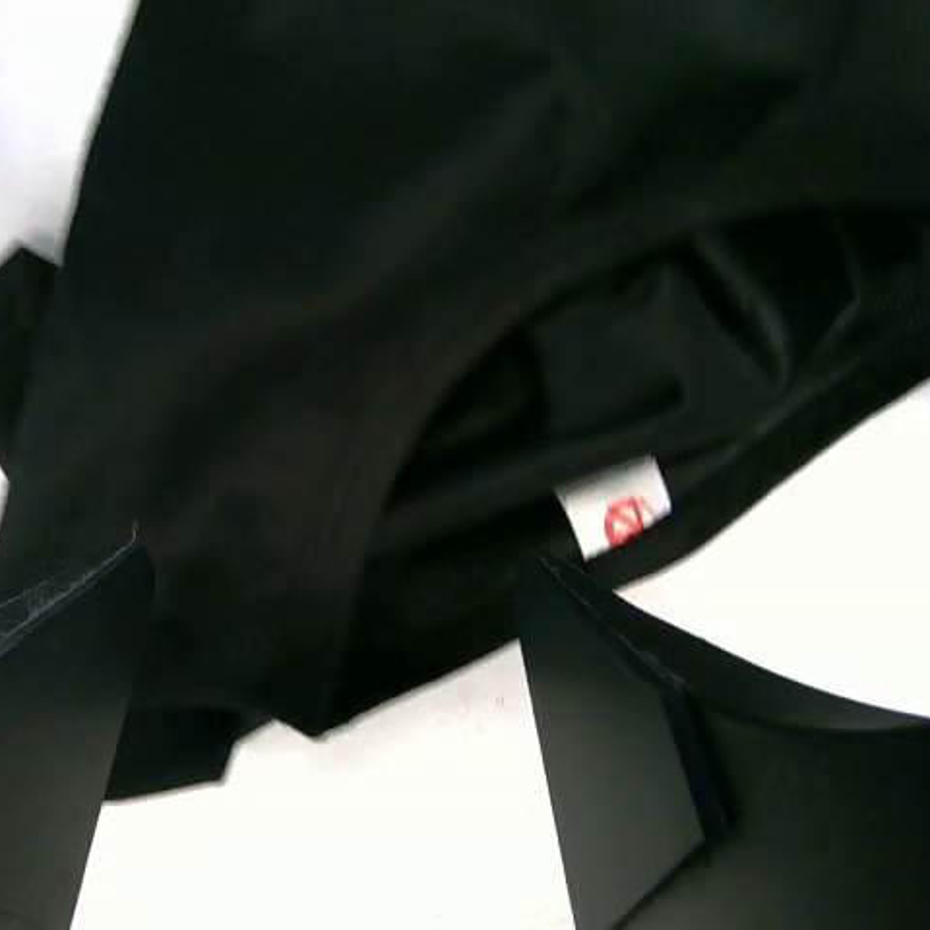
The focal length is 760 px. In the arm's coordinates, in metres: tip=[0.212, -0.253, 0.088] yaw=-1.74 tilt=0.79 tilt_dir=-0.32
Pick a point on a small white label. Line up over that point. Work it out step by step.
Small white label: at (620, 502)
Where the gripper would land: (314, 536)
Offset right in the picture ~ 0.080 m
Offset up in the picture ~ 0.006 m
Picture right, in the arm's axes = (cos(yaw), sin(yaw)) = (cos(-1.74), sin(-1.74)) = (-0.168, -0.986)
Picture up, in the arm's axes = (-sin(yaw), cos(yaw)) = (0.986, -0.168)
Move = offset right * picture right + offset up * picture up = 0.080 * (-0.168, -0.986) + 0.006 * (0.986, -0.168) = (-0.008, -0.080) m
Target = tip + move = (0.212, -0.253) + (-0.008, -0.080) = (0.204, -0.333) m
Length of the move = sqrt((-0.008)**2 + (-0.080)**2) = 0.080 m
Lined up before the move (within 0.02 m)? 0.080 >= 0.02, so no
